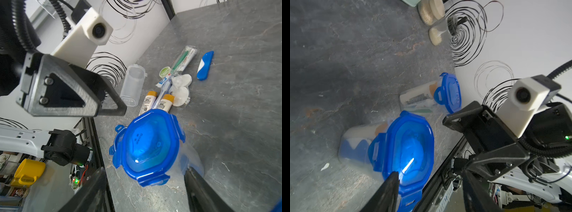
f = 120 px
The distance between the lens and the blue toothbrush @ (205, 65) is 33 cm.
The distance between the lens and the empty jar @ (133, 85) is 45 cm.
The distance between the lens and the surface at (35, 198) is 57 cm.
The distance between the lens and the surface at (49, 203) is 48 cm.
